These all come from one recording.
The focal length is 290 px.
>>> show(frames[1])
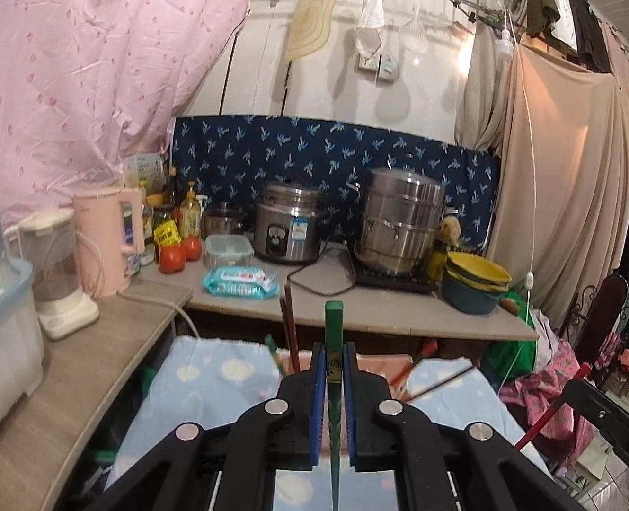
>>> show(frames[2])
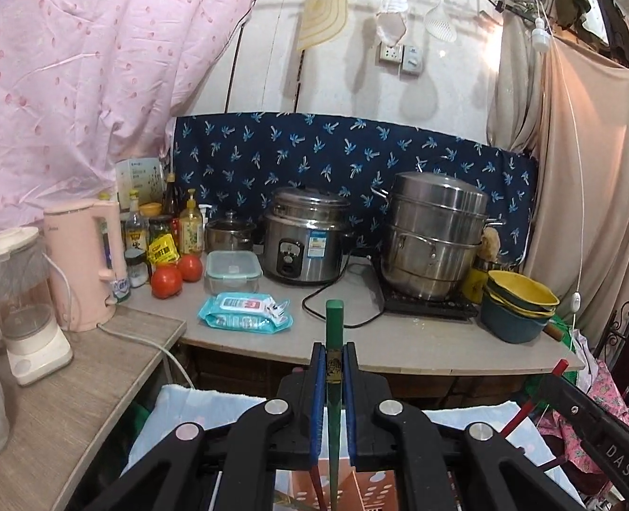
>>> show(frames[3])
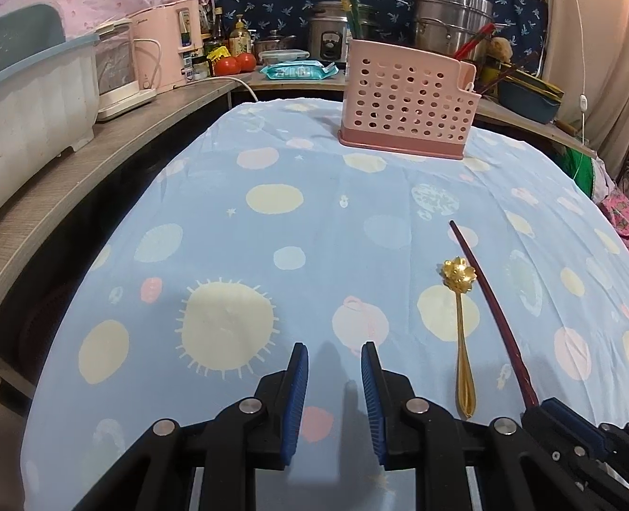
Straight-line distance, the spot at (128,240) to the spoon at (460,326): twenty-eight centimetres.
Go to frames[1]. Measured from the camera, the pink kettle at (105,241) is fifty-four centimetres away.
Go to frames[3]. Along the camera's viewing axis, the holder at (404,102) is thirty-two centimetres out.
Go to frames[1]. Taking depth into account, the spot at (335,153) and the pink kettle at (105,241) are eighty-nine centimetres apart.
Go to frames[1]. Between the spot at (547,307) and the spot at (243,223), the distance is one hundred fifty centimetres.
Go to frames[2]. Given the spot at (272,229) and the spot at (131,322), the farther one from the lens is the spot at (272,229).
